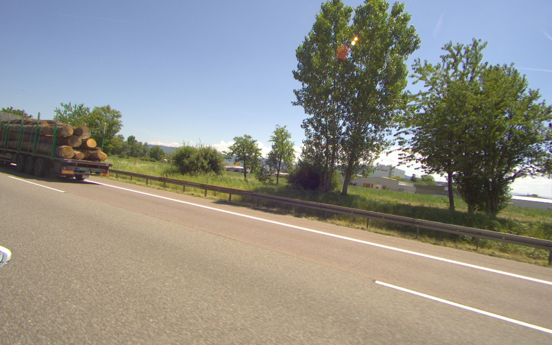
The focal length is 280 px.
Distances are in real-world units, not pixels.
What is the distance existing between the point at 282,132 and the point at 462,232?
15.7 metres

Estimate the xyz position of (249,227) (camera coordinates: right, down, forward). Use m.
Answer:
(-0.88, 1.44, 9.03)

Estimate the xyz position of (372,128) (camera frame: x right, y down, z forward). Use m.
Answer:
(5.68, -2.98, 16.99)

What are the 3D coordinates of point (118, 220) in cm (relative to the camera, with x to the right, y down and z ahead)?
(-409, 101, 731)

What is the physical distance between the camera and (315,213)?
50.9 feet

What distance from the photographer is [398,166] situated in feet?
53.6

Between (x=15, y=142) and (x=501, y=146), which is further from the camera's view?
(x=15, y=142)

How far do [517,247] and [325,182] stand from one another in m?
10.3

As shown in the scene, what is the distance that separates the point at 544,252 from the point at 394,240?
6.18 m

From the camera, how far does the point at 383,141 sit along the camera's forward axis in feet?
59.9

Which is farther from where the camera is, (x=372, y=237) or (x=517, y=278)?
(x=372, y=237)

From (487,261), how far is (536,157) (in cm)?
992

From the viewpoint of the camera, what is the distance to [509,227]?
1263 cm

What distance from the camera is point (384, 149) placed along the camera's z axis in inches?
708

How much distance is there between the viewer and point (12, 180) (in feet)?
43.8

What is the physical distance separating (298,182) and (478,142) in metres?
10.7

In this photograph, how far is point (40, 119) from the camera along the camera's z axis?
62.8 ft

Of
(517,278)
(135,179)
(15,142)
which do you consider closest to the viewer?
(517,278)

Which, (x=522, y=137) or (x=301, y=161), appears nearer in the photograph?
(x=522, y=137)

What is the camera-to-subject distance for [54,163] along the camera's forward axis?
50.6 ft

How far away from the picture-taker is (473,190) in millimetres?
16904

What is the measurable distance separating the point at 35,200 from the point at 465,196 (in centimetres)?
2063

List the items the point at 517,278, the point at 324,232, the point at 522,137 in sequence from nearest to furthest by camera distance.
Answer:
the point at 517,278 → the point at 324,232 → the point at 522,137
